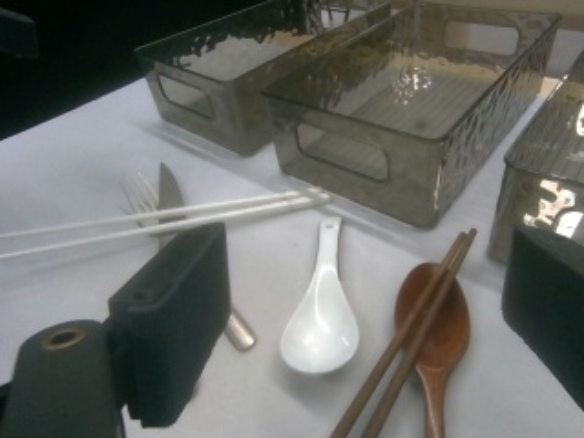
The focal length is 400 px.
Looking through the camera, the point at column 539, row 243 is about 8 cm away.
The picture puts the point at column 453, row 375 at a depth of 20 cm.
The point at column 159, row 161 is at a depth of 40 cm.
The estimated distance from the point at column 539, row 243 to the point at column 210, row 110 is 34 cm.
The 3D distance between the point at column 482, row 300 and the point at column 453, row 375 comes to 5 cm.
